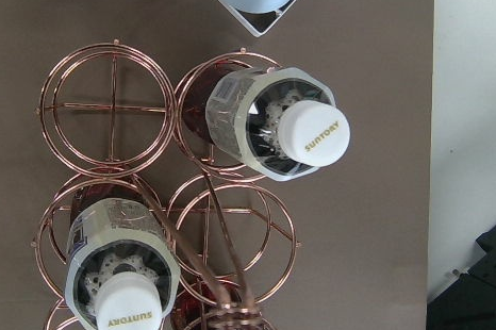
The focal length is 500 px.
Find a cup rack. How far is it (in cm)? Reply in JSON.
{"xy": [207, 198], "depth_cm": 44.7}
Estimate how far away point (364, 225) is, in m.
0.463
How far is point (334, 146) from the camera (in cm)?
25.2
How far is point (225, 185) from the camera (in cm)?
44.2
